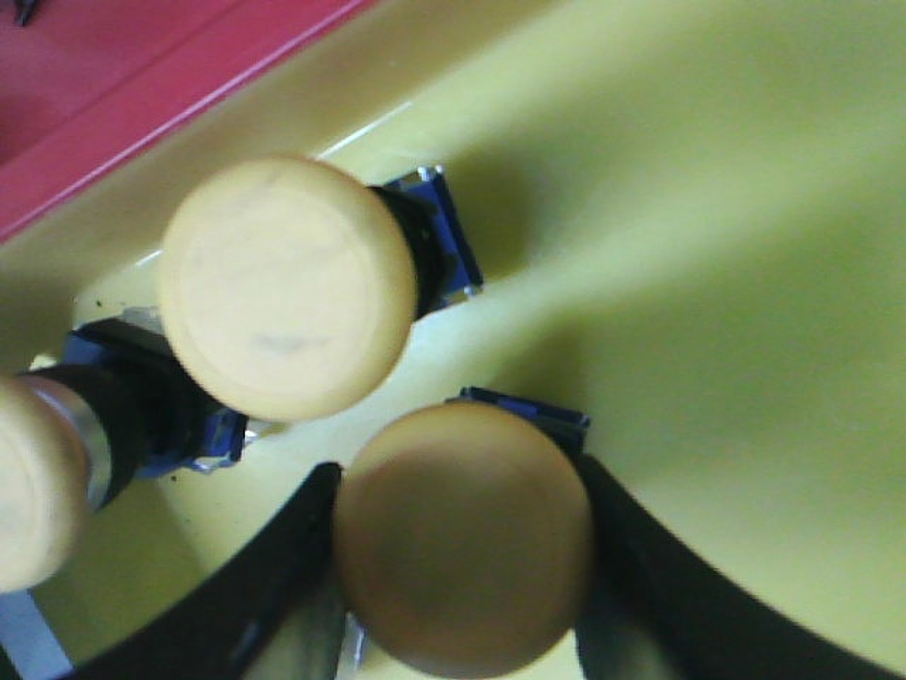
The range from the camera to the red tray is 18.0 cm.
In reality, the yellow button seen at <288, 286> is 4.0 cm wide.
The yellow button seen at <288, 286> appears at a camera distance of 9.7 cm.
